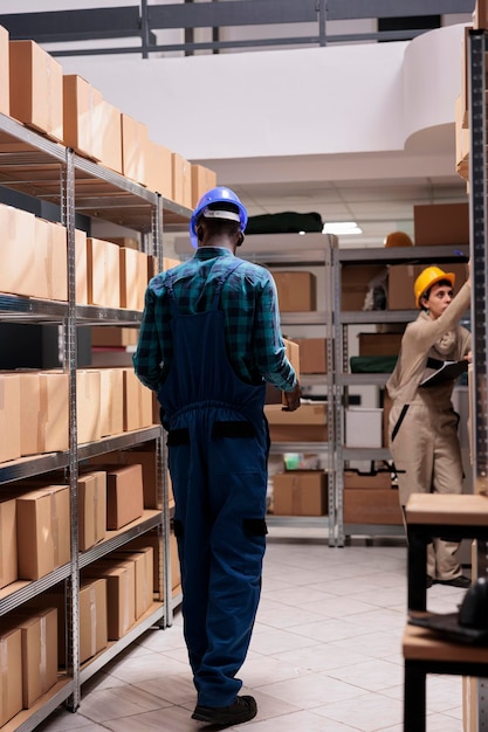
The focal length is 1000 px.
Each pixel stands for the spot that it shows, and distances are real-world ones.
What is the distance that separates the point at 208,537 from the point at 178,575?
2029mm

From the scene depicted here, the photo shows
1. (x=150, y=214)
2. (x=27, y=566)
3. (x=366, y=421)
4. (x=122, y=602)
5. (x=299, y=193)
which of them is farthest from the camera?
(x=299, y=193)

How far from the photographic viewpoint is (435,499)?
2359 millimetres

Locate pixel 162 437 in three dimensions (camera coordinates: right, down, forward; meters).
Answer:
(-0.44, 0.39, 5.41)

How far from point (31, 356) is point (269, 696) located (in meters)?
3.50

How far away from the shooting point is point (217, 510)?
378cm

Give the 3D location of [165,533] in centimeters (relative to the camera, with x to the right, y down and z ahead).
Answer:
(-42, 90, 535)

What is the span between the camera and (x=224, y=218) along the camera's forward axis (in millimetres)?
3893

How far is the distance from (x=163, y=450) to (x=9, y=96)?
233 centimetres

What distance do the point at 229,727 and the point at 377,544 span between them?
14.2ft

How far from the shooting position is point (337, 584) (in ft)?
21.0

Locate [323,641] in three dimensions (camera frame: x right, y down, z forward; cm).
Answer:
(40, 139, 503)

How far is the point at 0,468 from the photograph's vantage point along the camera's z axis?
3289 millimetres

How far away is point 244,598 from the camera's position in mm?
3760

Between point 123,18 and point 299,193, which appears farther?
point 299,193

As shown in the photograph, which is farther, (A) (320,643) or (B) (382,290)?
(B) (382,290)

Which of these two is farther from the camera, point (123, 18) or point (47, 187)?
point (123, 18)

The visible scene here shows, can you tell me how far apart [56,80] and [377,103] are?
400cm

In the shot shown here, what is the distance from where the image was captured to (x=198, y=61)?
7660 mm

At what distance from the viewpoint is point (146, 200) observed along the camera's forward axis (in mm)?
5133

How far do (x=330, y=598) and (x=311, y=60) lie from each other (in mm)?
4005

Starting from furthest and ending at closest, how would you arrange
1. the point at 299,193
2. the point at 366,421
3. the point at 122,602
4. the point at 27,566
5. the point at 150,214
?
the point at 299,193 → the point at 366,421 → the point at 150,214 → the point at 122,602 → the point at 27,566

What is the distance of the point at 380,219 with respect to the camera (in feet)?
41.8
